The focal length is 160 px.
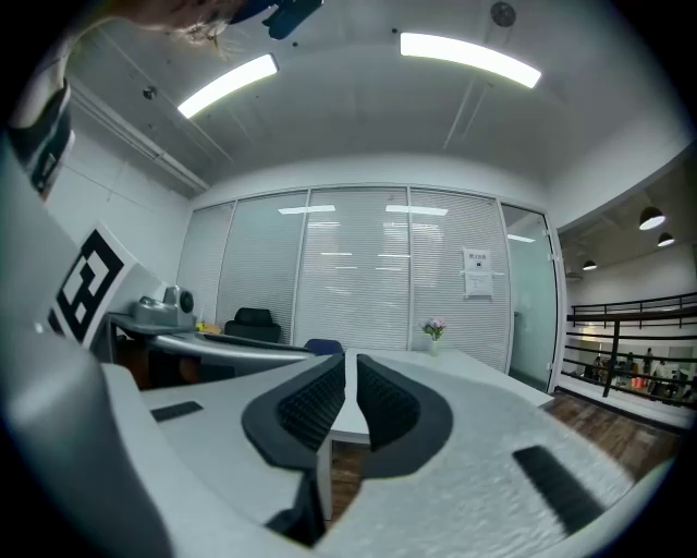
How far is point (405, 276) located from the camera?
4.853 feet

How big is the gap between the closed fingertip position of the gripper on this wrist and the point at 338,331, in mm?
1439

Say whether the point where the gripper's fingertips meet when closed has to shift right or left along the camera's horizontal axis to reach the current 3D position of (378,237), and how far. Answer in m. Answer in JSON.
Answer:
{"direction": "right", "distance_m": 0.270}

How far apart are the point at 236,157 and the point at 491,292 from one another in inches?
157.75

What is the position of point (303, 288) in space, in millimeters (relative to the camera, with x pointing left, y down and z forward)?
(473, 132, 1570)

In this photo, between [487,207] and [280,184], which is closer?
[487,207]

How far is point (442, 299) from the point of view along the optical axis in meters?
1.404

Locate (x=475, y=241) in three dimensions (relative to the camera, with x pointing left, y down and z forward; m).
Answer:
(-1.279, -0.346, 1.450)

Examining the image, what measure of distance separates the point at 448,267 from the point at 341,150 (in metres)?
1.886

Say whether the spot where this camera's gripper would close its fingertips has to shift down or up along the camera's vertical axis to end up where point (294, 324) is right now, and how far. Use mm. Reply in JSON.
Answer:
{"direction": "down", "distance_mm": 427}

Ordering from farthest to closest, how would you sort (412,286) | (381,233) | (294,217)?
(294,217) > (381,233) > (412,286)

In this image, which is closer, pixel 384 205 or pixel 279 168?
pixel 384 205

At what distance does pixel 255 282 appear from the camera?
163.7cm

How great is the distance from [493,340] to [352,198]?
2.073 metres

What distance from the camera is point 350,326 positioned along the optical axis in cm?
145.9

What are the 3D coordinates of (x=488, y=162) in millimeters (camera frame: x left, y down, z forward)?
(-1849, -1514, 1574)

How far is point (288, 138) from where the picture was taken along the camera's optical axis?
6.497 feet

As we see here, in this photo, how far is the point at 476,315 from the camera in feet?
4.371

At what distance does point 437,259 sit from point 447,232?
32.0 centimetres

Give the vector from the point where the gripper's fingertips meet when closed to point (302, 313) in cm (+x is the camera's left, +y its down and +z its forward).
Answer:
(47.0, 31.9, 142.3)

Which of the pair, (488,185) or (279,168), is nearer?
(488,185)

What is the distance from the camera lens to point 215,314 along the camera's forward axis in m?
1.633

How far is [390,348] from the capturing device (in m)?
1.384

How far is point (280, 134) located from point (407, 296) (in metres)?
2.986

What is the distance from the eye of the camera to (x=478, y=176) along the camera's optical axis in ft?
5.118

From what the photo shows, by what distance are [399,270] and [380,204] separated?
73.2 cm

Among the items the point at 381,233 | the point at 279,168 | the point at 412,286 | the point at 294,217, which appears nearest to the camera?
the point at 412,286
